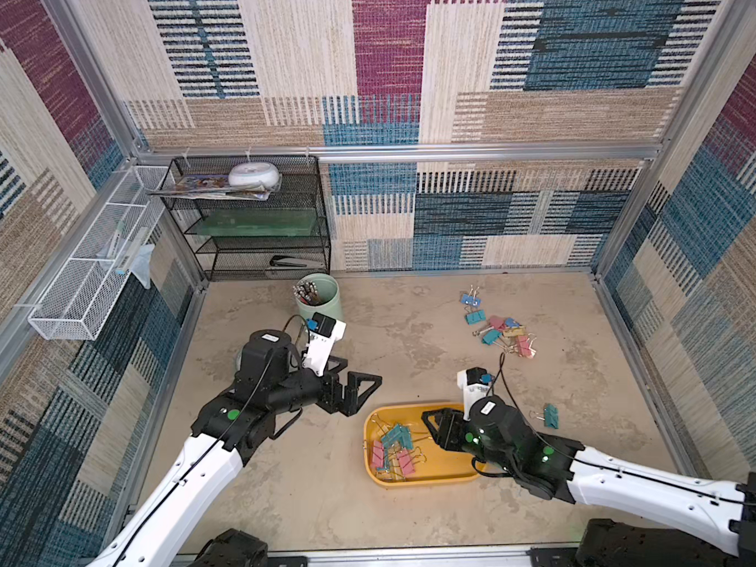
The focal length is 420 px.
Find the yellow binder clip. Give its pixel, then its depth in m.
(396, 473), 0.847 m
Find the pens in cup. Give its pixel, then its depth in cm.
(306, 291), 95.4 cm
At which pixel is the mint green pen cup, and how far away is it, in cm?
(328, 303), 96.3 cm
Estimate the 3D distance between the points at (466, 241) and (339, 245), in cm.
35.8
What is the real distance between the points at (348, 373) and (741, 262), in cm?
75.4
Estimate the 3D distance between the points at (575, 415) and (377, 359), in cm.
47.3
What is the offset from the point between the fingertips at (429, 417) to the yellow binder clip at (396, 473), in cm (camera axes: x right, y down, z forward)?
-6.2, 12.4, 4.1
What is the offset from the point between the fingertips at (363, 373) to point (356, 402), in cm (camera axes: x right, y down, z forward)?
-0.6, 3.5, -7.3
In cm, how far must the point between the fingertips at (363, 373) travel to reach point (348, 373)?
9.6
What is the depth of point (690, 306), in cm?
91.5
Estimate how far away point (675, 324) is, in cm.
96.4
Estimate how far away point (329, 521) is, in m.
0.816
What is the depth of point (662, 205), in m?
0.997
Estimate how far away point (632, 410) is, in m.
0.966
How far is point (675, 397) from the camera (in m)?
0.974
